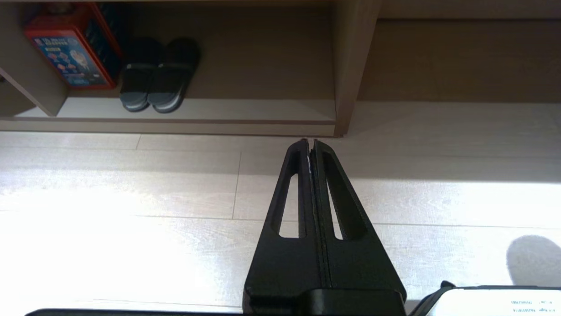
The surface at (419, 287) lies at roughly 64.2 centimetres from the camera.
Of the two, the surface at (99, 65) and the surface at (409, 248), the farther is the surface at (99, 65).
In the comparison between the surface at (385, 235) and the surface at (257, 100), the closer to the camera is the surface at (385, 235).
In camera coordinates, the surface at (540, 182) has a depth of 74.8 centimetres.
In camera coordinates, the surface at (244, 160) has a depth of 82.2 centimetres.
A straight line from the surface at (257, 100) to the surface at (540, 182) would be 77.2 centimetres long.
